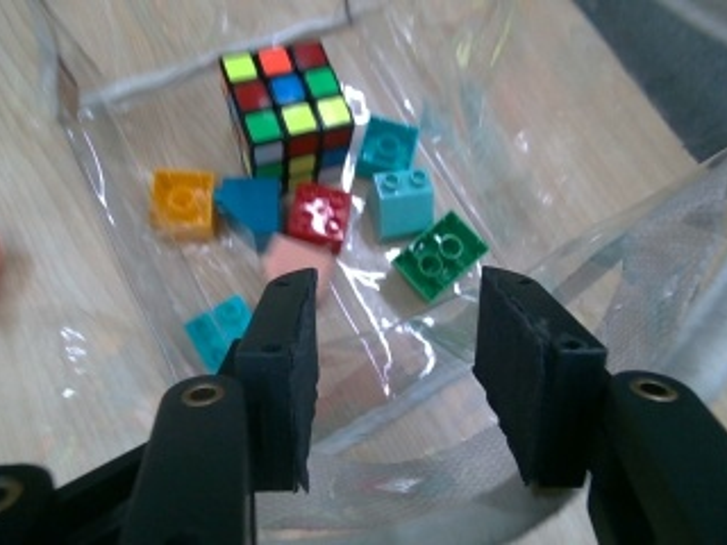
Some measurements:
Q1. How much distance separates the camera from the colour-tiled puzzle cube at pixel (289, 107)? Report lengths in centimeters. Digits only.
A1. 24.4

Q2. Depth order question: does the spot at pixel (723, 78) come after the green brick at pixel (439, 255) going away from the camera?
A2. yes

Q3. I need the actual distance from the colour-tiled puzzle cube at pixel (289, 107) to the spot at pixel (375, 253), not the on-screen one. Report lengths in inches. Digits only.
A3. 3.7

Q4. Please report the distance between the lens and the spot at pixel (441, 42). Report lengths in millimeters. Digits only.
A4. 347

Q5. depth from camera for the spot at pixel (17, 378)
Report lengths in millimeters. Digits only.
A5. 240

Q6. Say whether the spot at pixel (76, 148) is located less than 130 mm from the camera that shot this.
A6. no

